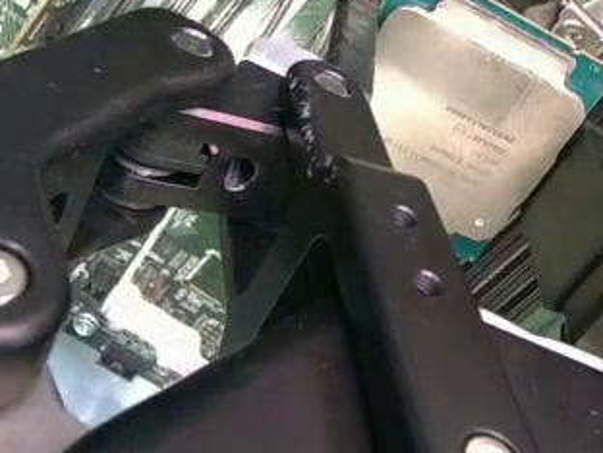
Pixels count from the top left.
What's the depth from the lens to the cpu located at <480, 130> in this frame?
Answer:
It's 13.9 cm away.
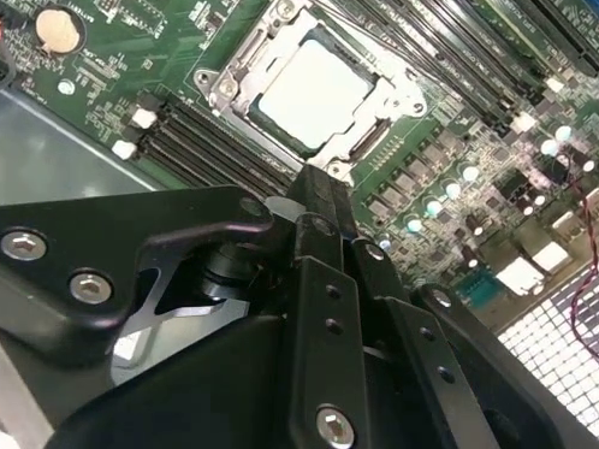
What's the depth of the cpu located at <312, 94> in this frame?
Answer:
It's 23.5 cm away.
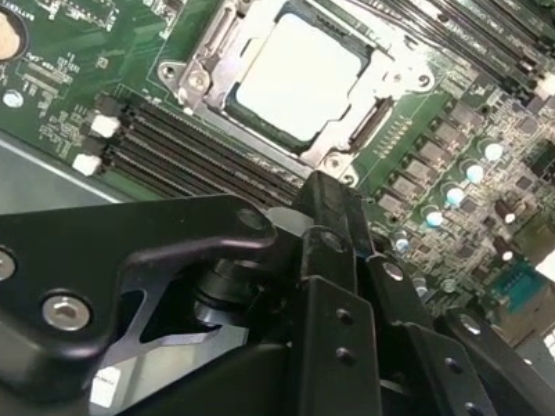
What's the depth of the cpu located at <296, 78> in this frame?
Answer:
It's 23.3 cm away.
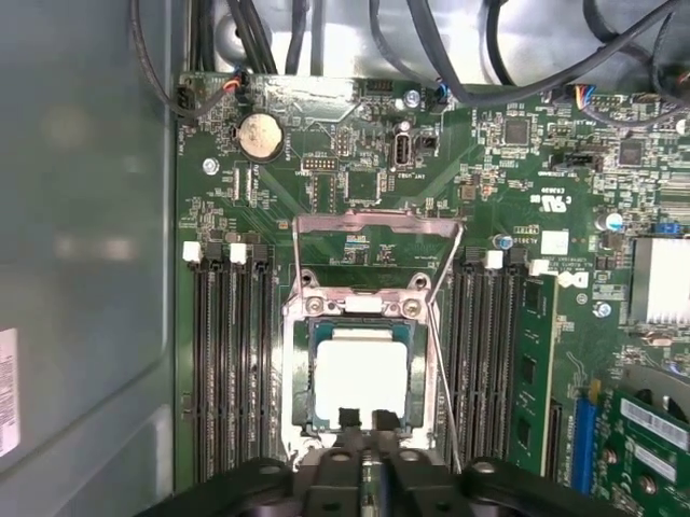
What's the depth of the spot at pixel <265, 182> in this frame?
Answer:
It's 20.6 cm away.
